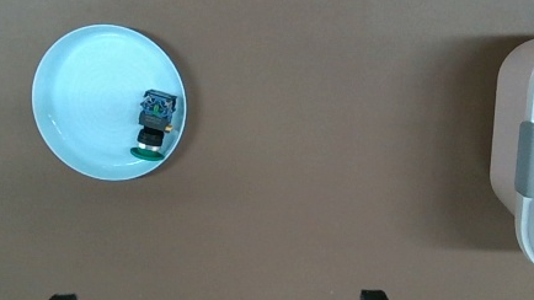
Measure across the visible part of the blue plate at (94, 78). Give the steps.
Actual size: about 18.4 cm
Opposite edges: (56, 154), (161, 49)
Apparent size = sqrt((161 - 56)^2 + (154 - 49)^2) = 148 px
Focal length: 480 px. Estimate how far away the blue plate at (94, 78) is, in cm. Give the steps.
Distance from the camera = focal length * actual size / apparent size = 480 * 18.4 / 148 = 59.7 cm
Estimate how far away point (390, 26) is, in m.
0.533
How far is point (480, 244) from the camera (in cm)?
57.5
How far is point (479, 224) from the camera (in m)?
0.570
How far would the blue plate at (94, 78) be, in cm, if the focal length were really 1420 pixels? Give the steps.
Distance from the camera = focal length * actual size / apparent size = 1420 * 18.4 / 148 = 176.5 cm
